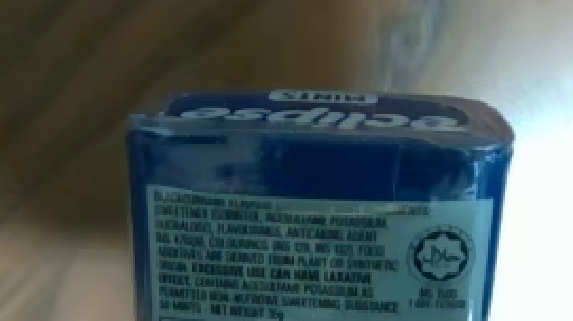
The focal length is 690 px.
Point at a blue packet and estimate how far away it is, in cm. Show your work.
Location: (316, 195)
Endpoints: (138, 313), (487, 313)
Span in pixels = 487 - 138 = 349 px
Real span: about 3.6 cm
Distance from the camera = focal length * real span / span in pixels = 690 * 3.6 / 349 = 7.1 cm
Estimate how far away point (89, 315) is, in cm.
13.0
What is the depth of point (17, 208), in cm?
12.4
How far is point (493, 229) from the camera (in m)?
0.067
